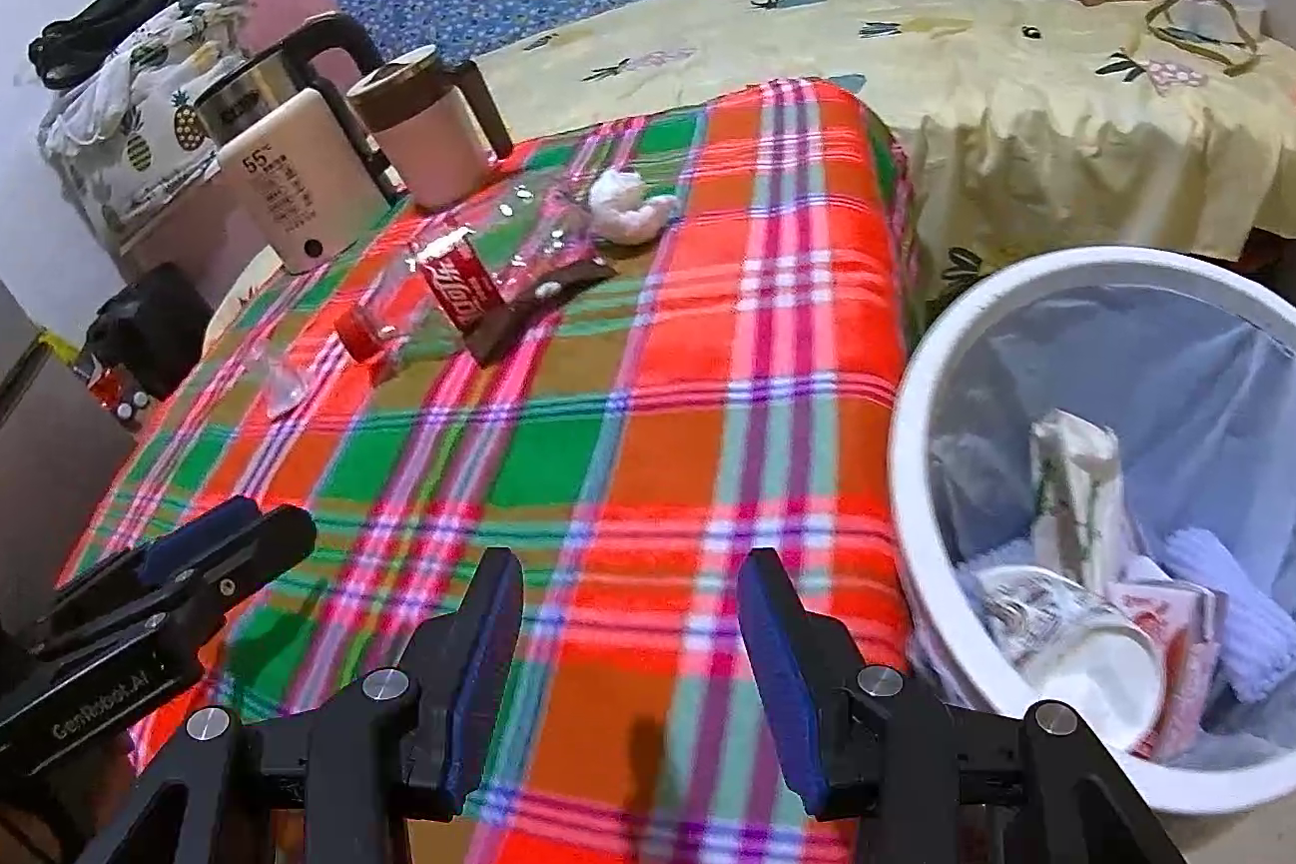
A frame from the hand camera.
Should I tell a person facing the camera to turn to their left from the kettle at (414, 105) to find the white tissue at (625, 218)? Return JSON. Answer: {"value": "yes"}
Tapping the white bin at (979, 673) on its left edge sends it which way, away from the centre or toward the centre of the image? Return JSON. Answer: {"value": "away from the centre"}
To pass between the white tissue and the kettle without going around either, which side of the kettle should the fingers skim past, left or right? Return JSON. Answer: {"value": "right"}
